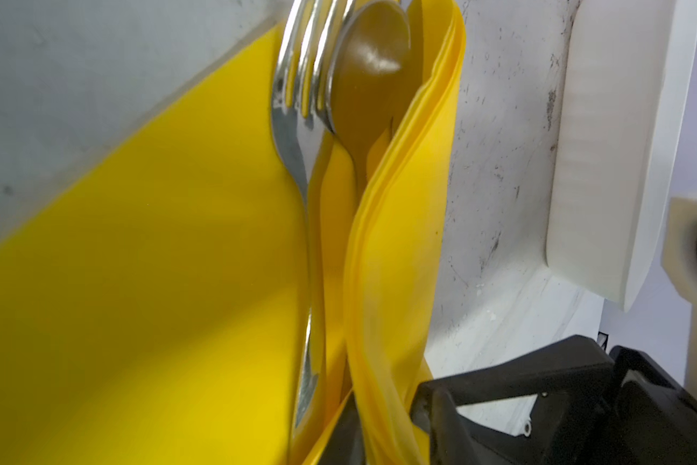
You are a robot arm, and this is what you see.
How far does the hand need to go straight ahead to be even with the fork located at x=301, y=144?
0.050 meters

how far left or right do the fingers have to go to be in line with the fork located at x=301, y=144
left 0.031 meters

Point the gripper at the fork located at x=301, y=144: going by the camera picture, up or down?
up

